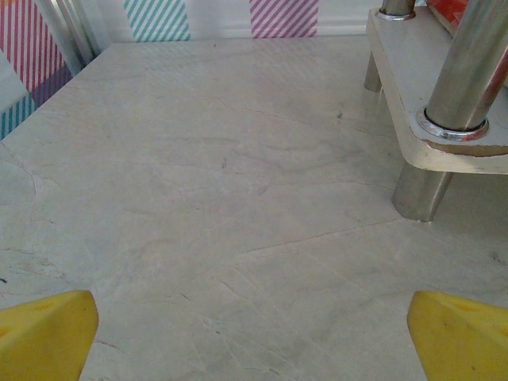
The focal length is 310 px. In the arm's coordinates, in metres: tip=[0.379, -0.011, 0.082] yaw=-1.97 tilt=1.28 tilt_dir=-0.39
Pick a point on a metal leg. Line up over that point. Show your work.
Metal leg: pixel (425, 190)
Spot straight below the gripper: (260, 378)
Offset right in the picture ≈ 0.097 m
Offset up in the picture ≈ 0.083 m
Picture right, in the arm's axes = (cos(yaw), sin(yaw)) = (cos(-1.97), sin(-1.97)) = (-0.389, -0.921)
Picture up, in the arm's axes = (-sin(yaw), cos(yaw)) = (0.921, -0.389)
Move = offset right × picture right + offset up × picture up = 0.097 × (-0.389, -0.921) + 0.083 × (0.921, -0.389) = (0.039, -0.122) m
New position = tip + move = (0.379, -0.011) + (0.039, -0.122) = (0.418, -0.133) m
Length of the move = √(0.039² + (-0.122)²) = 0.128 m
Lined up before moving (within 0.02 m)? 0.128 ≥ 0.02, so no
